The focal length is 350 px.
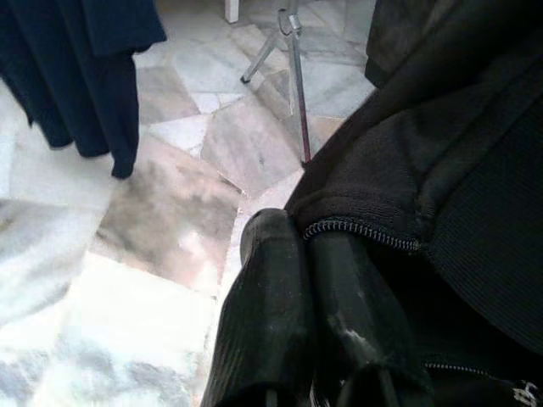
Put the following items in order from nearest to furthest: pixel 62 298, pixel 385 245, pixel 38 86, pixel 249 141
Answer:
pixel 385 245 < pixel 38 86 < pixel 62 298 < pixel 249 141

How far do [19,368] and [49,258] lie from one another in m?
0.217

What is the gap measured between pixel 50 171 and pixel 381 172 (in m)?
0.974

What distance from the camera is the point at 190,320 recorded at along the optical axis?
0.711m

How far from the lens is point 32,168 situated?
0.855 metres

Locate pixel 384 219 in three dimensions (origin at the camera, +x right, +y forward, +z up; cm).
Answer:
(2.4, 7.4, -0.3)

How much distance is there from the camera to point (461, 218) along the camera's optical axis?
8.6cm

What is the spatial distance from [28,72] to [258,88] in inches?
26.38

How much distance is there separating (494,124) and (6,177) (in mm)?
1034

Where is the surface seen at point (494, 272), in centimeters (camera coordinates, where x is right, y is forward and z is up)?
(5.4, 8.4, -1.7)

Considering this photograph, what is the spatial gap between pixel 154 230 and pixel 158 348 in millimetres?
263

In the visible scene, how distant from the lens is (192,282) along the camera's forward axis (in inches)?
29.61

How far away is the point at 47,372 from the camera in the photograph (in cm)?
63.2

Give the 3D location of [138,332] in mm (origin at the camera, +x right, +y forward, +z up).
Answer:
(-274, 686, -260)

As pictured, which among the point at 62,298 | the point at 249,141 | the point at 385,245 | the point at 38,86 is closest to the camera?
the point at 385,245

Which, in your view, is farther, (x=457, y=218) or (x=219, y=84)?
(x=219, y=84)

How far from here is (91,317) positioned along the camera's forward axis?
2.263 ft

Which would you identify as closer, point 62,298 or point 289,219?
point 289,219

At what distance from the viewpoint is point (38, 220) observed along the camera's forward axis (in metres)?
0.785

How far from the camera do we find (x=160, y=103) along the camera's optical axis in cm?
102.1

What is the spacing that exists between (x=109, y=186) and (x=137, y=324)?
358 millimetres

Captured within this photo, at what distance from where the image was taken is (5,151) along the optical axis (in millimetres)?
871

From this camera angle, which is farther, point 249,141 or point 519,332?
point 249,141
